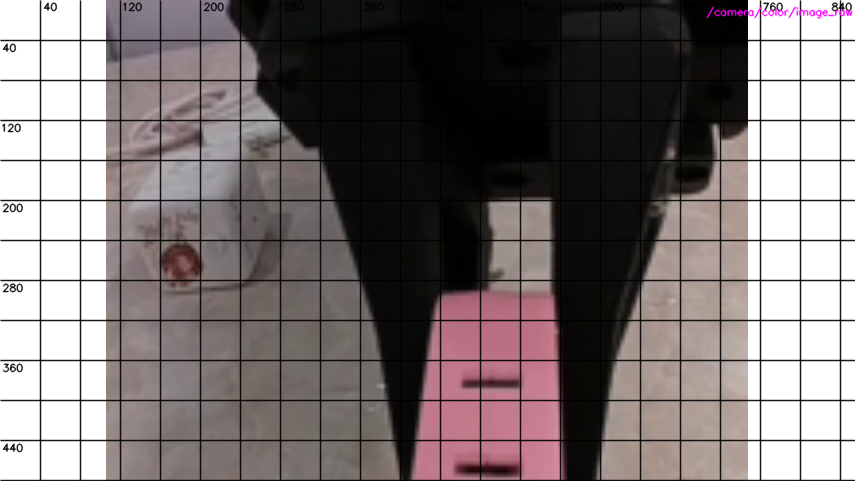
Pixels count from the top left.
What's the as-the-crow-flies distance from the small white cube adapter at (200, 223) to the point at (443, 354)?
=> 27.1 cm
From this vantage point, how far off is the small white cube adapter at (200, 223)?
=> 32.9 cm
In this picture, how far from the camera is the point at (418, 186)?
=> 10.4 cm
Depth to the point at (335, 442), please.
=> 25.9 cm
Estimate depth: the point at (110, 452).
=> 26.8 cm
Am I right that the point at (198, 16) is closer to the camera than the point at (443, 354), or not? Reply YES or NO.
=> NO
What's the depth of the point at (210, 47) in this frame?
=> 73.2 cm
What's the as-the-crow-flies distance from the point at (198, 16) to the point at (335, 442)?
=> 70.8 cm
